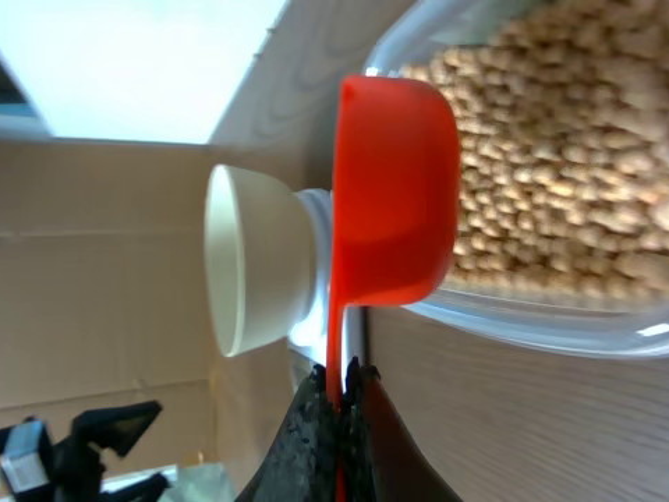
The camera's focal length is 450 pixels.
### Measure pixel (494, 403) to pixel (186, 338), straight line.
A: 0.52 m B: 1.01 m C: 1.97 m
B

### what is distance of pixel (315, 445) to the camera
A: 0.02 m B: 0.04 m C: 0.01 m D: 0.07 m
D

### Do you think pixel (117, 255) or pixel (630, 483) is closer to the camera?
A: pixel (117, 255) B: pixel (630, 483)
B

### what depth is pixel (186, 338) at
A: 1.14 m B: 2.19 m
A

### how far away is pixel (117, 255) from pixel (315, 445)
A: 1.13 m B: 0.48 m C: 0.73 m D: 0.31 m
A

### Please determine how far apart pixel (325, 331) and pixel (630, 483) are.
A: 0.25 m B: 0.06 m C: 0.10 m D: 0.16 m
A

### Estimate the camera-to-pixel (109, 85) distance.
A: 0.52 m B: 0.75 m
B

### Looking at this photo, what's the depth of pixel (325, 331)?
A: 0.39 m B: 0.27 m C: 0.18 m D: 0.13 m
A

